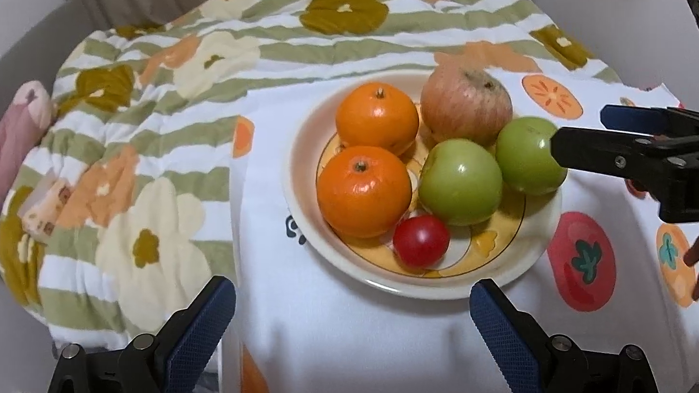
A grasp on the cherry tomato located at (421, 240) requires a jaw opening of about 3.5 centimeters.
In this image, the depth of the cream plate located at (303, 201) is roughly 18.6 centimeters.
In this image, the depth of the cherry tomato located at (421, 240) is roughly 16.3 centimeters.
